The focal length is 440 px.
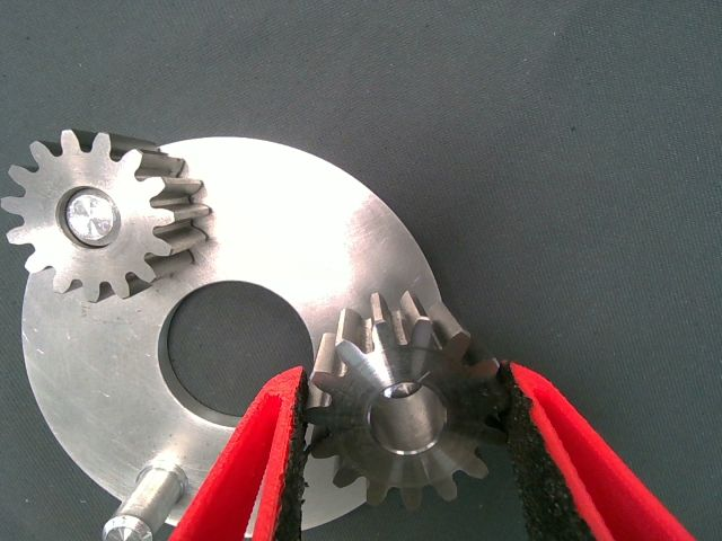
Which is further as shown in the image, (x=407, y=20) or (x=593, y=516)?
(x=407, y=20)

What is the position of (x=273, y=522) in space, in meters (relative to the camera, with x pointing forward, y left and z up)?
(0.061, 0.013, -0.035)

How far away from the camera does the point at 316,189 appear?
129mm

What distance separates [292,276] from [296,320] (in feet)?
0.056

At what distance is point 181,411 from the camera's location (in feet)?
0.468

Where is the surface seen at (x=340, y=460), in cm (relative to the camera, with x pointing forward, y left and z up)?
(9.1, 0.5, -3.8)

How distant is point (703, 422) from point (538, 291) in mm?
83

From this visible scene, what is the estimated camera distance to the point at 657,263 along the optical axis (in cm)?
14.3

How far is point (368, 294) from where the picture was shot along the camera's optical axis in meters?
0.136

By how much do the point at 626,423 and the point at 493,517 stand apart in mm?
60

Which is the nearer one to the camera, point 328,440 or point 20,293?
point 328,440

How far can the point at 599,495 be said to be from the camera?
6.8 cm

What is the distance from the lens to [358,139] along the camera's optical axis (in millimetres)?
132

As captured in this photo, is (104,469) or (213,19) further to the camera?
(104,469)

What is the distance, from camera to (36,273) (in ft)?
0.430

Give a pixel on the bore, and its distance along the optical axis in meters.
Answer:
(90, 218), 0.103 meters

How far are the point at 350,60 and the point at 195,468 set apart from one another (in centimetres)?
14.1

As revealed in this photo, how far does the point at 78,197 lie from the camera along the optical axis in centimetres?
10.2
